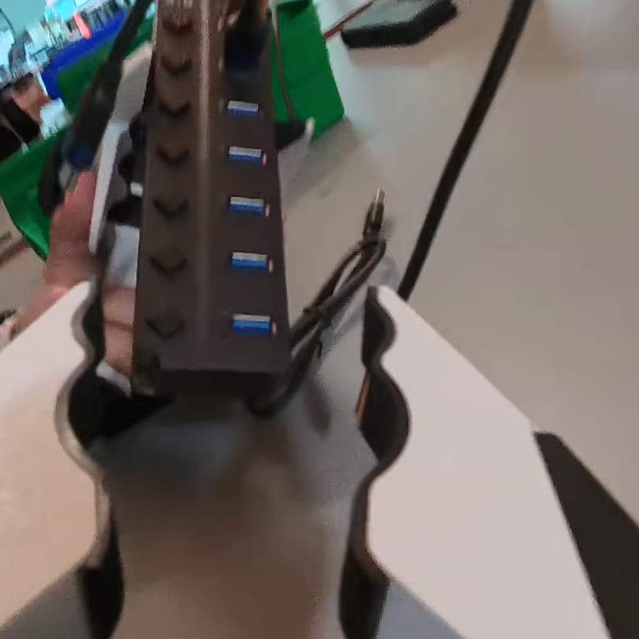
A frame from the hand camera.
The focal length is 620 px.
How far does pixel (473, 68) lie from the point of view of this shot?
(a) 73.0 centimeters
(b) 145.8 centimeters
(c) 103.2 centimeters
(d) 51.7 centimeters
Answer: d
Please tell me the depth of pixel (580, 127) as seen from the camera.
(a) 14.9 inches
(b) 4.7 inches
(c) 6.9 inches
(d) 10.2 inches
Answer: a
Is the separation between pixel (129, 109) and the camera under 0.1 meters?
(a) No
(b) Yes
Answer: a
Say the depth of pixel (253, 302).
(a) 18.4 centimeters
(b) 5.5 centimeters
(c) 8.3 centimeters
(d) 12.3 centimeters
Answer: a
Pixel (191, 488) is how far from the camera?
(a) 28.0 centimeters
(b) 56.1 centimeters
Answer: a
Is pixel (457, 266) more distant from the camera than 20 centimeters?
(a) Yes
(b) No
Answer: a
